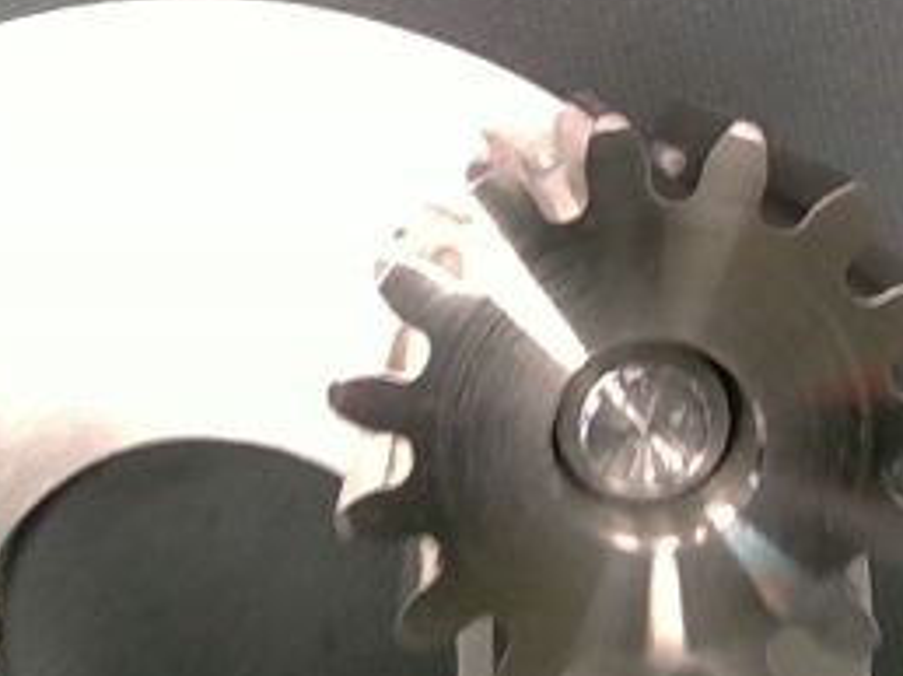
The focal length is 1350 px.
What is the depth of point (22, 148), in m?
0.131
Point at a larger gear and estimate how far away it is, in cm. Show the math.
Position in the image: (652, 418)
Edge pixels: (402, 250), (863, 574)
Apparent size = √((863 - 402)² + (574 - 250)²) = 563 px
Actual size ≈ 4.5 cm
Depth = focal length · actual size / apparent size = 1350 · 4.5 / 563 = 10.8 cm
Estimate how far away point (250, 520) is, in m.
0.143
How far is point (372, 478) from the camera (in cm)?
10.6
